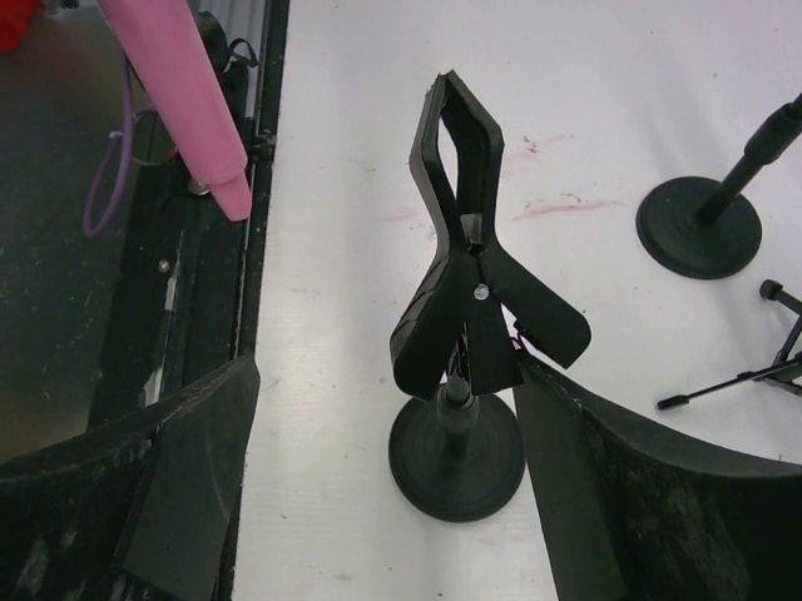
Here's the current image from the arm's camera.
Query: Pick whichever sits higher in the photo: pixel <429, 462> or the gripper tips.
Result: The gripper tips.
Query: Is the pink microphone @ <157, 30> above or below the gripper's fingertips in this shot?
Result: Above.
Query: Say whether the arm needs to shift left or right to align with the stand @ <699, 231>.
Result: Right.
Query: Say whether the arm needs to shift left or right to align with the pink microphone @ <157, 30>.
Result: Left.
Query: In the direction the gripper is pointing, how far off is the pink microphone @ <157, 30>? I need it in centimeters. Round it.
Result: 14 cm.
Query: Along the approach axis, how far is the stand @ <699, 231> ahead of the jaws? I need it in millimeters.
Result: 261 mm.
